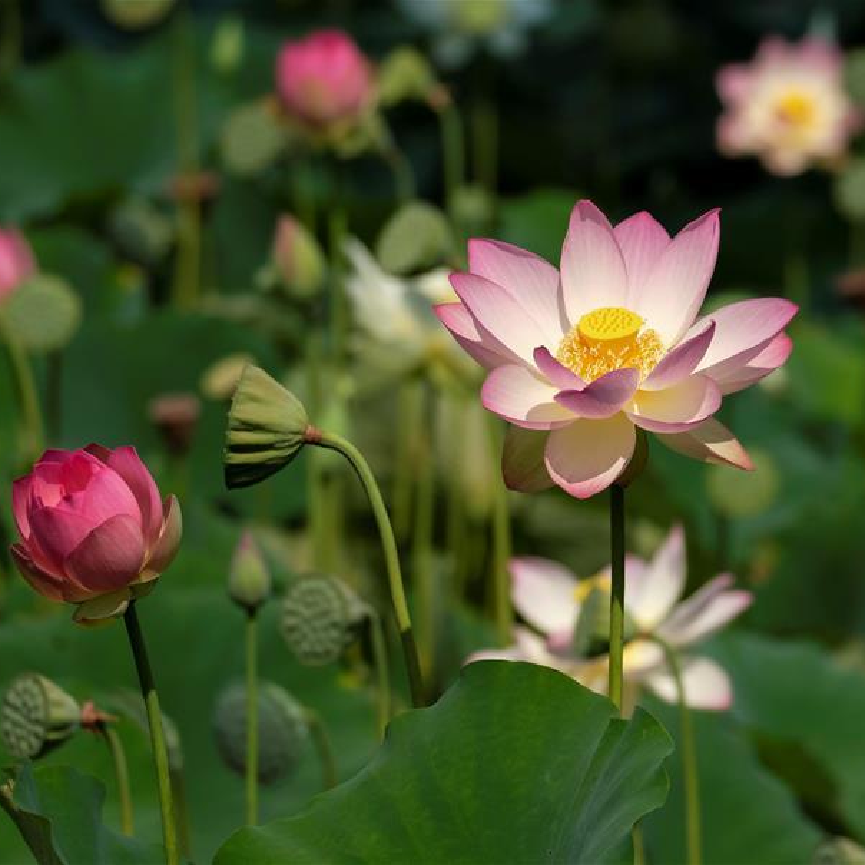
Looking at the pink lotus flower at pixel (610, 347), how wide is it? About 0.2 m
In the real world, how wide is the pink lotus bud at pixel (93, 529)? About 0.1 m
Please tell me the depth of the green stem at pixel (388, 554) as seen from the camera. About 1.7 m
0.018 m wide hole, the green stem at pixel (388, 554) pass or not Yes
